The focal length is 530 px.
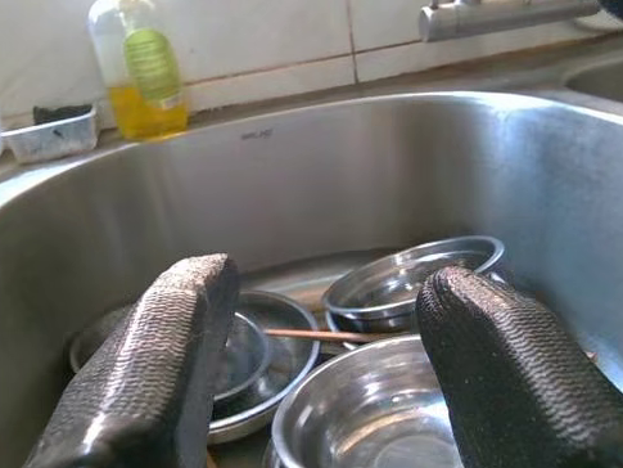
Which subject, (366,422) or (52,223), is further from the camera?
(52,223)

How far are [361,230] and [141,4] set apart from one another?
307 millimetres

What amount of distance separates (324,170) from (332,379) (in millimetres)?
246

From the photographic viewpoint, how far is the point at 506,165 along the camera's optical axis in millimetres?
456

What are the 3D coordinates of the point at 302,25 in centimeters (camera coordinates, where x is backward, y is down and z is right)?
(-53.9, -21.8, -1.0)

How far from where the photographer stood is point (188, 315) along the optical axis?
7.0 centimetres

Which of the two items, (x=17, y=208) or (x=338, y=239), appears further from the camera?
(x=338, y=239)

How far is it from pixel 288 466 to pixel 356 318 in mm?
161

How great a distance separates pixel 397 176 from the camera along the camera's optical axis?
528 millimetres

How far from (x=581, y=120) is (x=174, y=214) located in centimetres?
36.4

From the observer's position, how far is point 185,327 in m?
0.068

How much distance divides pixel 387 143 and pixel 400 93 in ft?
0.165

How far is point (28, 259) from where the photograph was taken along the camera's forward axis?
0.390 m

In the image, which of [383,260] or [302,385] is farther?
[383,260]

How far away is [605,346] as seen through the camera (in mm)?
387

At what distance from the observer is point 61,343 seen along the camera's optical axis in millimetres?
413

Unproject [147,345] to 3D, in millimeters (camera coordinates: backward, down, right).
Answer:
(-64, 14, -21)

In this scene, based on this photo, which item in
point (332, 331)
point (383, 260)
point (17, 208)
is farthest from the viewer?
point (383, 260)

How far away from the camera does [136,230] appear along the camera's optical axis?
496mm

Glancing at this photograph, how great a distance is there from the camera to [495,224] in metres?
0.481

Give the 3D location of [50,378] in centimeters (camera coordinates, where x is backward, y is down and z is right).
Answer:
(-38.5, 10.9, -19.6)

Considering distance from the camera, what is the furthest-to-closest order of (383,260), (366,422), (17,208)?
1. (383,260)
2. (17,208)
3. (366,422)

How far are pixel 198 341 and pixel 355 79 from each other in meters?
0.538
